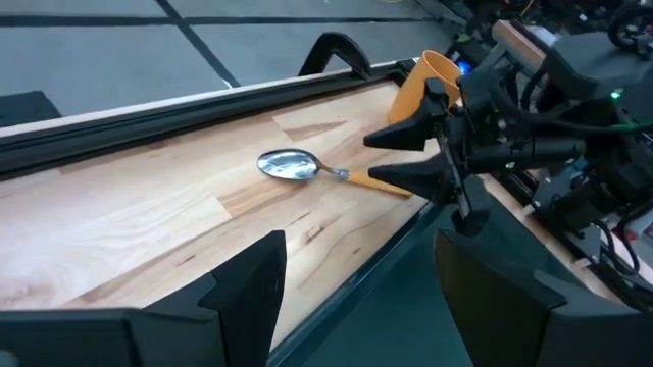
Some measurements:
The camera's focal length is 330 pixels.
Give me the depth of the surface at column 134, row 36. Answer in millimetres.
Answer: 1580 millimetres from the camera.
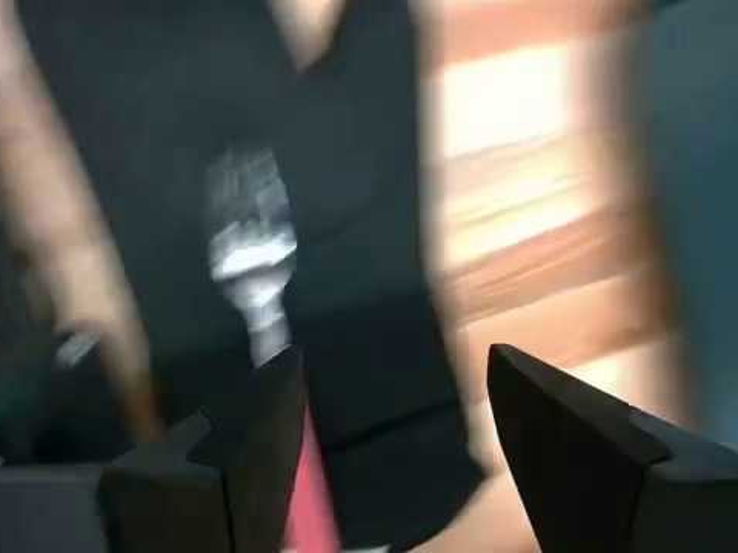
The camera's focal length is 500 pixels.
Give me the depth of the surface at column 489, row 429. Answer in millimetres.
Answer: 265 millimetres from the camera.
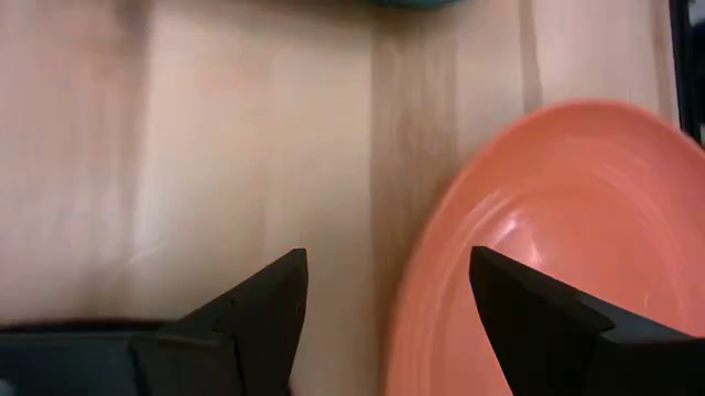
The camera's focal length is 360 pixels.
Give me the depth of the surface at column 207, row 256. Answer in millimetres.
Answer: 124 millimetres from the camera.
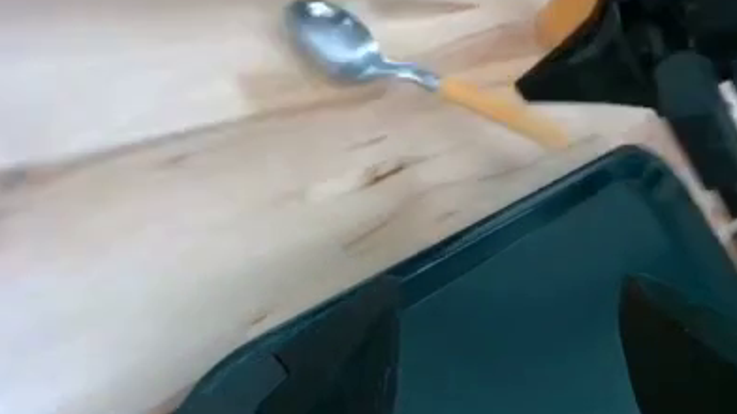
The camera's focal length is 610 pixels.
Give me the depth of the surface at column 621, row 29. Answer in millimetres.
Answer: 275 millimetres from the camera.
